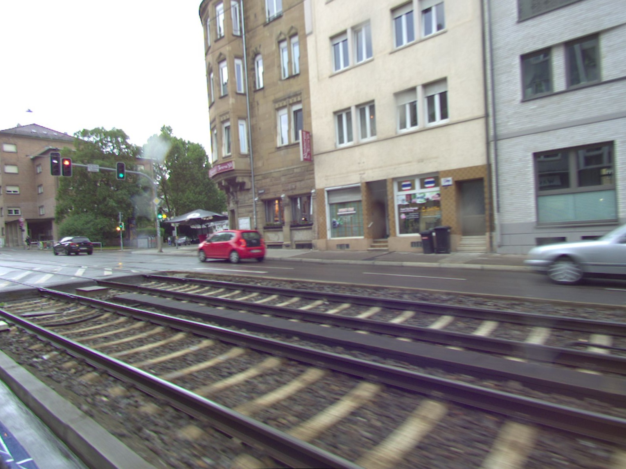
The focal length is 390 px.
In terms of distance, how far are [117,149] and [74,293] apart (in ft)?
155

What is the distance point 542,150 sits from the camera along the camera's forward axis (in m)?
13.4

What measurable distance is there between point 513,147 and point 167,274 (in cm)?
1289

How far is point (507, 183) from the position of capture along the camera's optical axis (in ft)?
46.3

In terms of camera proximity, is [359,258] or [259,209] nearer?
[359,258]

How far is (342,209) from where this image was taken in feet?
63.7

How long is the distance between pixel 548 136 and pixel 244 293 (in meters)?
11.3

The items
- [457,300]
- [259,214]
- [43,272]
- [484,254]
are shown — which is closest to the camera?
[457,300]

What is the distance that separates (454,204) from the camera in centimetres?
1548

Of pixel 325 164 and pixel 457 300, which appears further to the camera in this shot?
pixel 325 164

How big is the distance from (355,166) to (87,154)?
4307 centimetres

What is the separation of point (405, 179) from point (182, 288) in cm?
1051

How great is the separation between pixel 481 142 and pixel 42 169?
227 ft

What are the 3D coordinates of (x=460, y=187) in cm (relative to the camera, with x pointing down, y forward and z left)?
(-183, 1581, -590)

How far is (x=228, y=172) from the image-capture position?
2274cm

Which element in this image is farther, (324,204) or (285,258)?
(324,204)

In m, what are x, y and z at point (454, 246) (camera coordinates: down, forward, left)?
(0.45, 15.49, -5.56)

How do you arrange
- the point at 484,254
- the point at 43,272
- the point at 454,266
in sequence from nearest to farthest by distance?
the point at 454,266 → the point at 484,254 → the point at 43,272

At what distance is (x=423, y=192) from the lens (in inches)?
650

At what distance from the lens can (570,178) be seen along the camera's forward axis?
13149 millimetres

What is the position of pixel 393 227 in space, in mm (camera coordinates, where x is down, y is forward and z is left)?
(-291, 17273, -3558)

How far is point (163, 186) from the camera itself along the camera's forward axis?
7729cm

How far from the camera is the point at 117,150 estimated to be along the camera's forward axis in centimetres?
5189
